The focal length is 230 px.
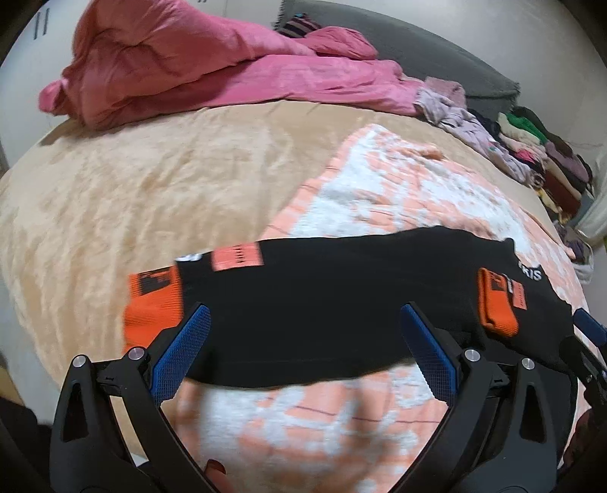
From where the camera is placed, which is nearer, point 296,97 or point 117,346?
point 117,346

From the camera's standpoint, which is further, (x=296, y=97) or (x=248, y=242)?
(x=296, y=97)

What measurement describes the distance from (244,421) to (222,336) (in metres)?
0.064

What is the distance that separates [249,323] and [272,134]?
0.350 m

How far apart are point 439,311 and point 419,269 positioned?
0.170 feet

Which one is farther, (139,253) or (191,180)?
(191,180)

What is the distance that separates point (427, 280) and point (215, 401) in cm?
21.8

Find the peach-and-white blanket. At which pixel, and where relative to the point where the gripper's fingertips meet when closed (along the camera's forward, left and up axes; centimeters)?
(378, 189), offset (18.8, -10.9, 11.0)

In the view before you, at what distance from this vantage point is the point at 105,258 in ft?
0.572

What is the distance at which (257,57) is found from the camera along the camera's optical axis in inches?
20.95

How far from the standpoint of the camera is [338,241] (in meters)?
0.235

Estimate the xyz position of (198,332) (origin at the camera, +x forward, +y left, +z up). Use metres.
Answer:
(0.095, 0.048, -0.042)

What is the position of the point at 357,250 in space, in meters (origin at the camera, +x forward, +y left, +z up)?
(0.230, -0.054, -0.008)

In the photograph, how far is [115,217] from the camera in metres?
0.211

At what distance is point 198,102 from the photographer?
457mm

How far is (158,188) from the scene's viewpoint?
0.838 feet

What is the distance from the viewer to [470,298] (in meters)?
0.206

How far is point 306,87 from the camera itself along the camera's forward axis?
0.585 meters
